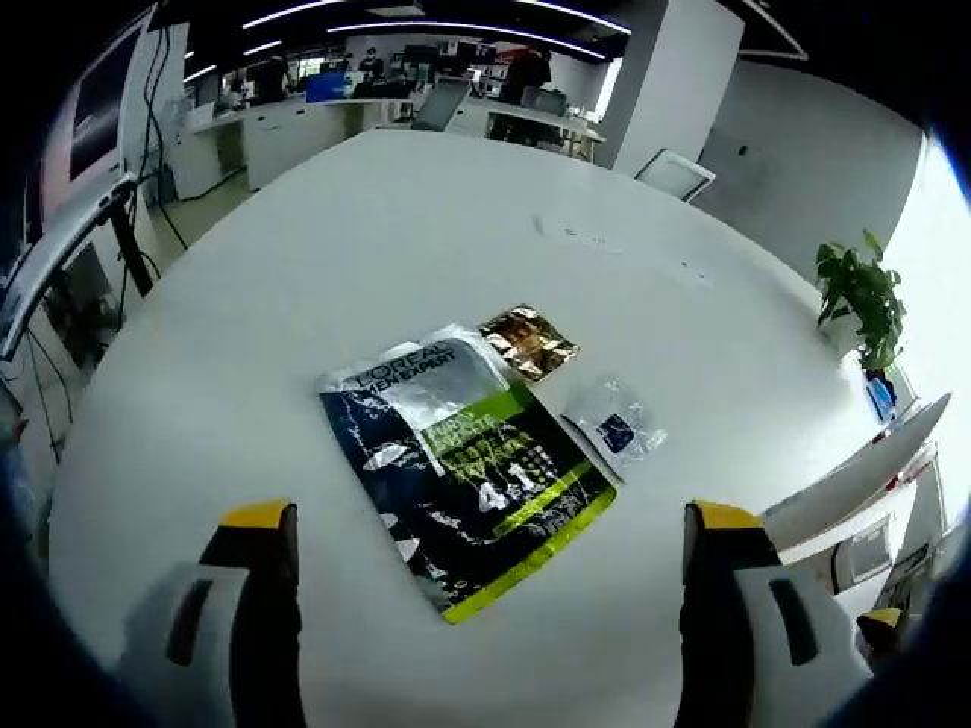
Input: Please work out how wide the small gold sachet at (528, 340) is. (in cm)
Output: 6.1 cm
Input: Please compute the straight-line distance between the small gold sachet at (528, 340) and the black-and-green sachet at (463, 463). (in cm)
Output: 11.0 cm
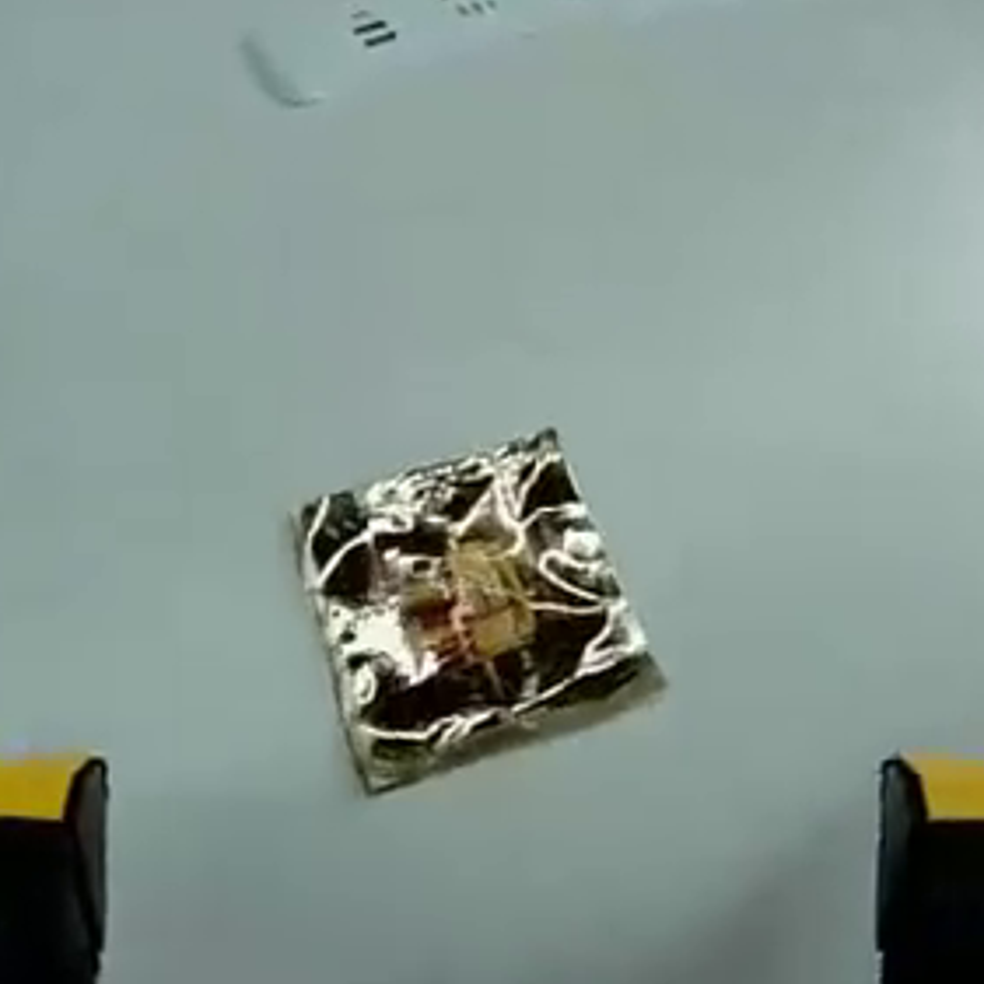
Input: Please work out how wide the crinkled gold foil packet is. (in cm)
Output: 6.5 cm
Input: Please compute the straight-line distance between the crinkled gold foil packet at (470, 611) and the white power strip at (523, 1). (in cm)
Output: 24.1 cm
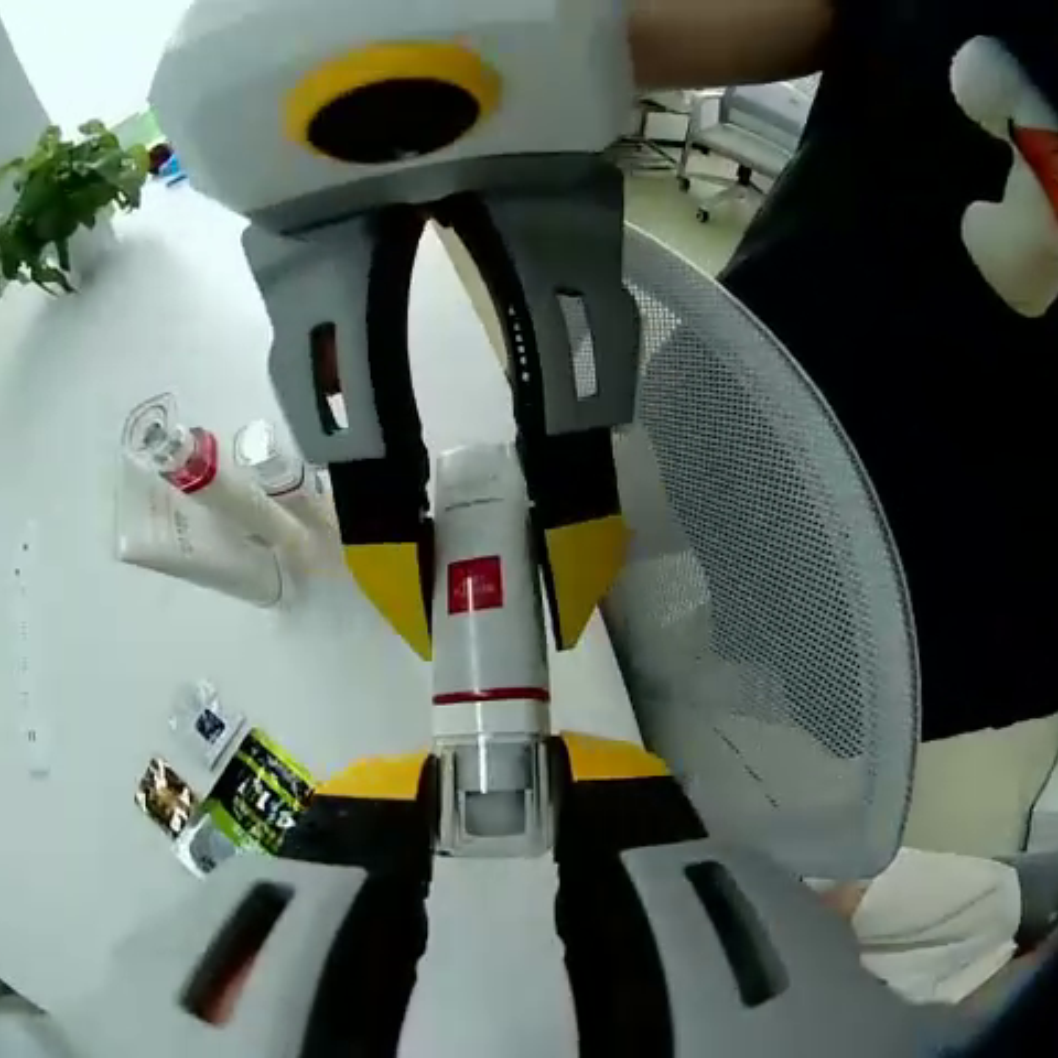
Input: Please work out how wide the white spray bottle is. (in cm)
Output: 2.9 cm
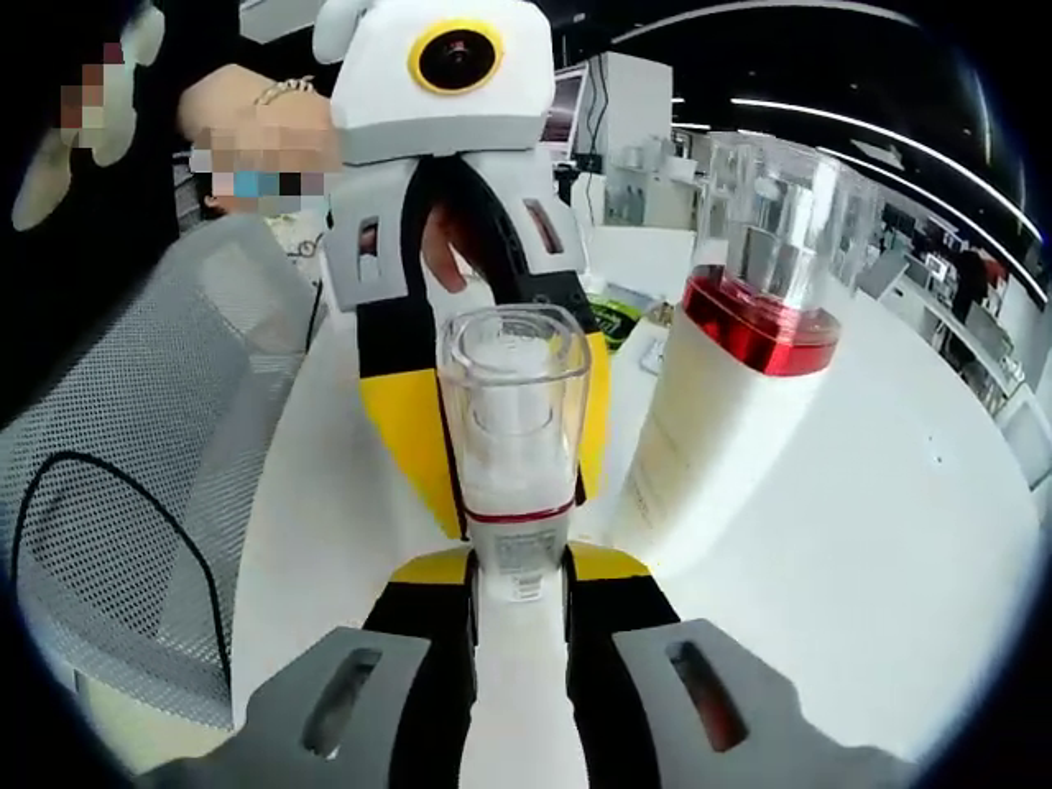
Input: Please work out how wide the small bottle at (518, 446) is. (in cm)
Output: 2.8 cm
